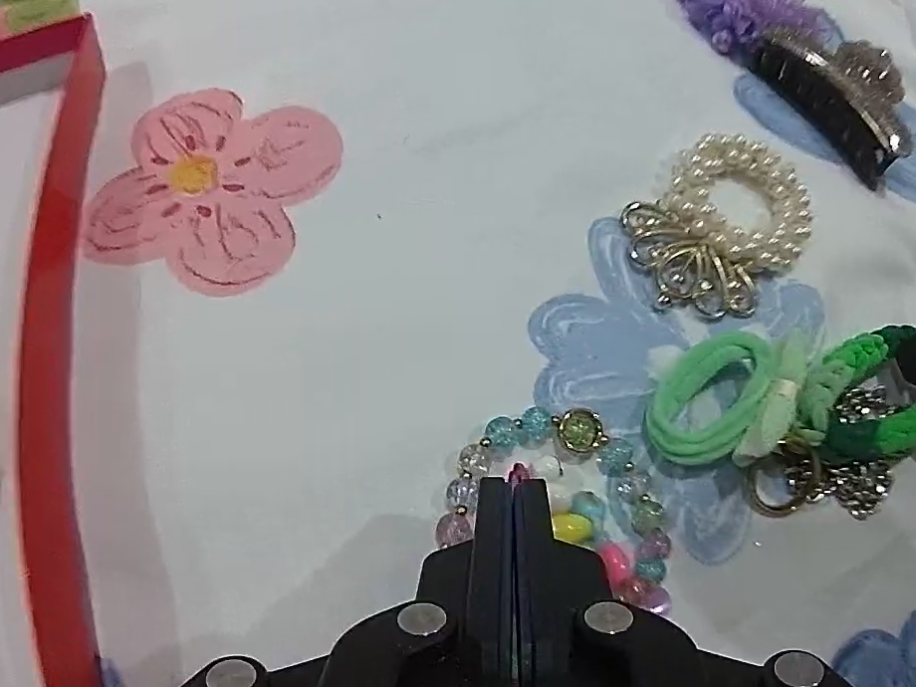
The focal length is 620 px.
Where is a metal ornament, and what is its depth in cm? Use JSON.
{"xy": [726, 230], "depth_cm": 19.5}
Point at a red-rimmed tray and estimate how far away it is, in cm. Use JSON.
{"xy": [59, 305], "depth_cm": 12.7}
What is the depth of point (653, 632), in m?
0.076
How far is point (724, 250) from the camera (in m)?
0.192
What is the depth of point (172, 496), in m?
0.124
